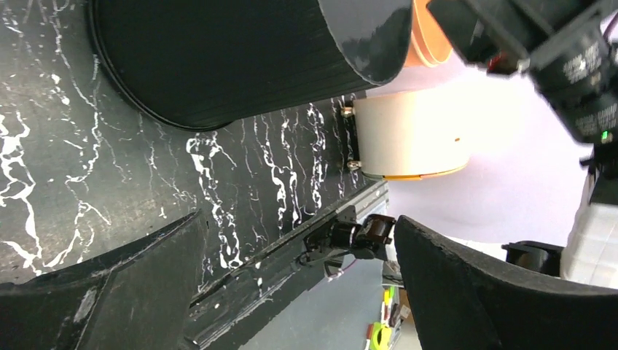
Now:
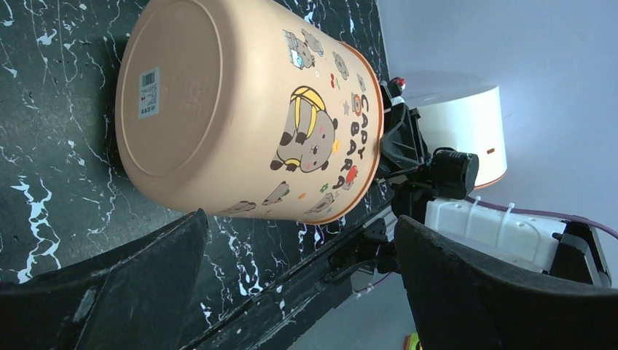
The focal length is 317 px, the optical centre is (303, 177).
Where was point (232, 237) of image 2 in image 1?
[215, 205]
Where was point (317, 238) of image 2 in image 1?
[295, 217]
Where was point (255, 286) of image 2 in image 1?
[235, 259]
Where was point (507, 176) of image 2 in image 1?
[467, 166]
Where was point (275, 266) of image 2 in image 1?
[255, 241]
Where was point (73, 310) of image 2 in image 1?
on the gripper
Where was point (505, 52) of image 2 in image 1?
hidden
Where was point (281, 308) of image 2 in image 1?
[259, 285]
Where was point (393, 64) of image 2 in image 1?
hidden
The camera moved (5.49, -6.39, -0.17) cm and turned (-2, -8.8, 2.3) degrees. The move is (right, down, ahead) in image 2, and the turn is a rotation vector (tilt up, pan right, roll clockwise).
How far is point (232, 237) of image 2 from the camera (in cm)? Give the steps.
Same point in image 1: (215, 205)
Lens distortion: small
Without the rotation = (215, 205) rotated by (2, 8.8, -2.3) degrees = (267, 196)
Parallax in y = 196 - 237 = -41 px
Pixels from centre = 196 - 177 = 19 px
Depth = (focal length * move down - pixels from centre * move ahead) / parallax = (317 * (-6.39) - 19 * (-0.17)) / (-41) = (-2025.63 - (-3.23)) / (-41) = -2022.4 / (-41) = 49.3 cm
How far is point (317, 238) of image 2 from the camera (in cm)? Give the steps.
Same point in image 1: (295, 217)
Lens distortion: small
Without the rotation = (295, 217) rotated by (2, 8.8, -2.3) degrees = (345, 205)
Parallax in y = 205 - 238 = -33 px
Pixels from centre = 205 - 177 = 28 px
Depth = (focal length * move down - pixels from centre * move ahead) / parallax = (317 * (-6.39) - 28 * (-0.17)) / (-33) = (-2025.63 - (-4.76)) / (-33) = -2020.87 / (-33) = 61.2 cm
